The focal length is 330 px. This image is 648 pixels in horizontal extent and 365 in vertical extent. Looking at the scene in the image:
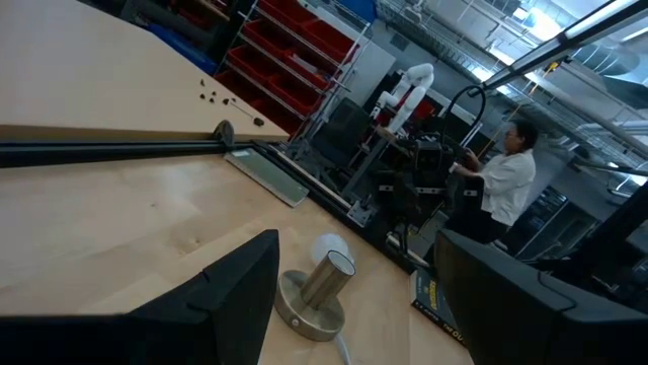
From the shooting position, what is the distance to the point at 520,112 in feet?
14.725

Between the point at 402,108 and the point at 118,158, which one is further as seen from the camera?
the point at 402,108

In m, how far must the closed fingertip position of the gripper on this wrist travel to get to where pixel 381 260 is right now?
0.622

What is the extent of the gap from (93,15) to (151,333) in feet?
3.879

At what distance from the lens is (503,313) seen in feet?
0.237

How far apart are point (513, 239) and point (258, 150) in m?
4.800

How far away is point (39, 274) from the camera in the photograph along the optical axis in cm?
23.5

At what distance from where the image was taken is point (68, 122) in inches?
15.82

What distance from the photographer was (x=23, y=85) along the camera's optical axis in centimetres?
41.2

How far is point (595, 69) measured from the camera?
295.0 cm

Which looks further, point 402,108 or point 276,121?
point 276,121

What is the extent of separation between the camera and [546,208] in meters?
4.511

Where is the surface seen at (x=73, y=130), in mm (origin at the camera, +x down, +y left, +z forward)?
(-69, 313, 402)

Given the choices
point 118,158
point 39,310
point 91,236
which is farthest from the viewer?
point 118,158

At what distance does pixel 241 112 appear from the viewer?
1.055 metres

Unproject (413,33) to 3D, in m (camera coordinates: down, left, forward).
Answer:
(-2.225, -1.279, 4.787)

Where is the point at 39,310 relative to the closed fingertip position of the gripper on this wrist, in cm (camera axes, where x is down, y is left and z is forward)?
(6.4, 20.0, 10.6)

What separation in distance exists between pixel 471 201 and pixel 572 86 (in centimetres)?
406.1

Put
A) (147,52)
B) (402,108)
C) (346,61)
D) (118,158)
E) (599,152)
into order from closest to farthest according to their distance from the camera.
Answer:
(118,158) < (147,52) < (402,108) < (346,61) < (599,152)

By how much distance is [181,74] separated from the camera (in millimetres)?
968

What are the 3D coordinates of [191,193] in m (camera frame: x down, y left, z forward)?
(0.010, 0.187, 0.456)

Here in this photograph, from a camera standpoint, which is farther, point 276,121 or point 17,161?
point 276,121

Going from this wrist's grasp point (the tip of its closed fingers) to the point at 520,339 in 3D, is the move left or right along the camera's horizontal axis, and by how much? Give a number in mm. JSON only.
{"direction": "right", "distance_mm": 30}

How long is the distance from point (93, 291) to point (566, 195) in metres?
5.457

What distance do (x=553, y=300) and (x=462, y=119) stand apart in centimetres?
479.0

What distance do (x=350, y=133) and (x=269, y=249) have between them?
350.9 cm

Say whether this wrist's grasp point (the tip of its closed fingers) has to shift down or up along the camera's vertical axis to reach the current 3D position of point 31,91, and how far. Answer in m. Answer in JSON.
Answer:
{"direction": "up", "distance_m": 0.138}
